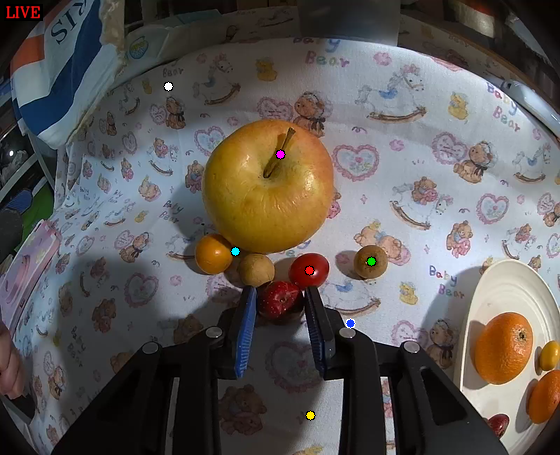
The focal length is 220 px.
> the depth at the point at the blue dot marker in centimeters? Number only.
12.2
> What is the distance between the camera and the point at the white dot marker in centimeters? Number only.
14.4
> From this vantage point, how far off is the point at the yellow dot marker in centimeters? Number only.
8.6
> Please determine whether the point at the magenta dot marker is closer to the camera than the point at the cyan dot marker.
Yes
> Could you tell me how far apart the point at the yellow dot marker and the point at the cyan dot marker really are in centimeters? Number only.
12.5
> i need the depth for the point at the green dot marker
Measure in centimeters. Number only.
12.9
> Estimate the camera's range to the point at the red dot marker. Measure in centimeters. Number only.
12.9
